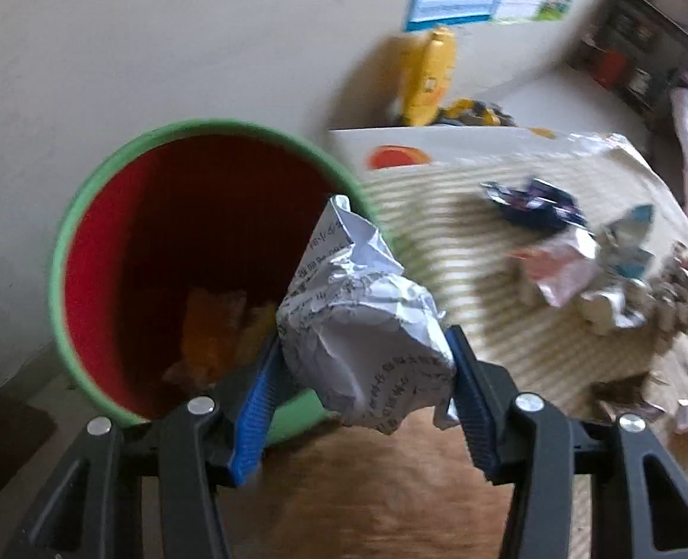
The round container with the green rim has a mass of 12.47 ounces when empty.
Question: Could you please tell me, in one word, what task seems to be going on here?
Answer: Tidying

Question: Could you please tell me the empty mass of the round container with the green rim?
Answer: 12.47 ounces

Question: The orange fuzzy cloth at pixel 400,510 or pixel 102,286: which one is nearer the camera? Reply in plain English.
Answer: Of the orange fuzzy cloth at pixel 400,510 and pixel 102,286, the shallower in depth is the orange fuzzy cloth at pixel 400,510.

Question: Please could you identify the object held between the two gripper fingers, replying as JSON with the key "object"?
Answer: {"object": "crumpled printed paper"}

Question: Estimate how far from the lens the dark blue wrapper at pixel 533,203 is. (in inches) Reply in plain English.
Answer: Seen from the camera, the dark blue wrapper at pixel 533,203 lies at a depth of 11.1in.

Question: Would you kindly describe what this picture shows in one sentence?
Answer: A gripper holds a crumpled piece of printed paper beside a round container with a green rim and red inside, with several crumpled wrappers lying on a striped surface to the right.

